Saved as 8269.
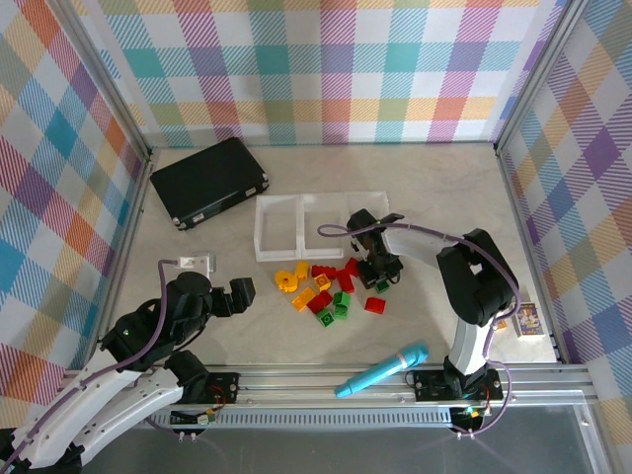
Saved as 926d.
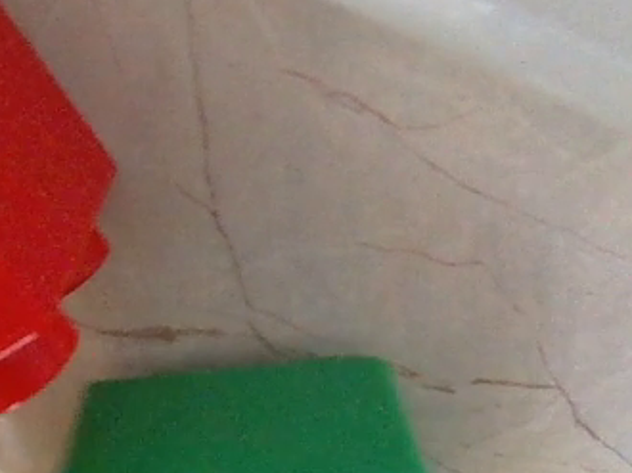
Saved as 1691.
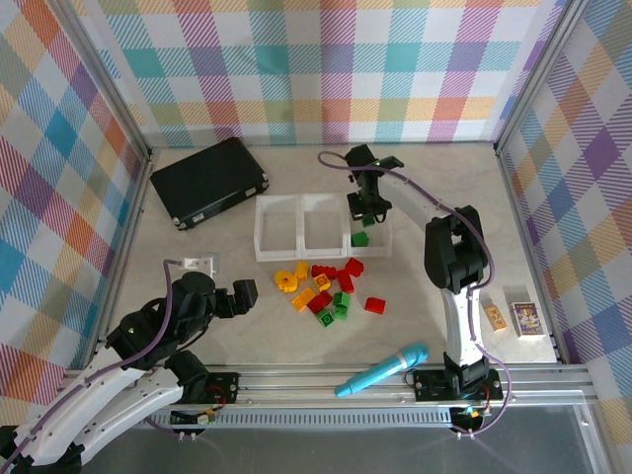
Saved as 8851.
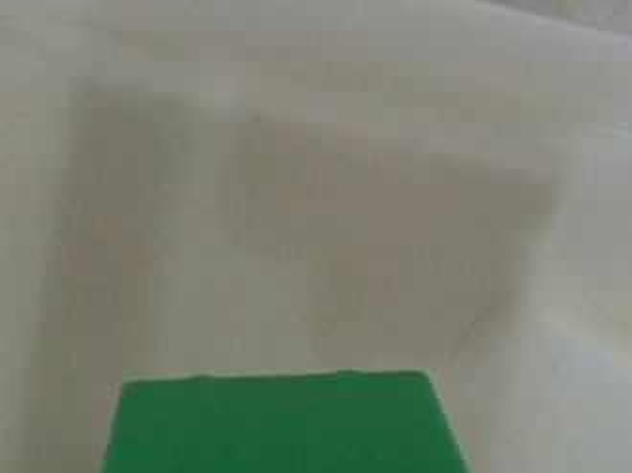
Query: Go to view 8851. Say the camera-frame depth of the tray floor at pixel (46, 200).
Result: ~5.6 inches
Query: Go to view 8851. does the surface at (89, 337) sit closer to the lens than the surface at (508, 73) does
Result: no
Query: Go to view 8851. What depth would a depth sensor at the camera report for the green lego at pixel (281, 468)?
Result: ~2.5 inches
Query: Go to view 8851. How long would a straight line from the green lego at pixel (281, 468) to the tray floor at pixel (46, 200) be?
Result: ~3.8 inches
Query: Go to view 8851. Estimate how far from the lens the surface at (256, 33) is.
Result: ~2.9 inches
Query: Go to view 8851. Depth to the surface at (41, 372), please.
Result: ~5.8 inches
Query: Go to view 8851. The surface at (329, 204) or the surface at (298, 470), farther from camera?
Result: the surface at (329, 204)
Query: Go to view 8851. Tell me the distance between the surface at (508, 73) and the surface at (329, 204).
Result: ~3.0 inches
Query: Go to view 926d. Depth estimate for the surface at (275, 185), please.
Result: ~2.9 inches
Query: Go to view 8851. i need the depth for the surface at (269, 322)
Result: ~6.0 inches
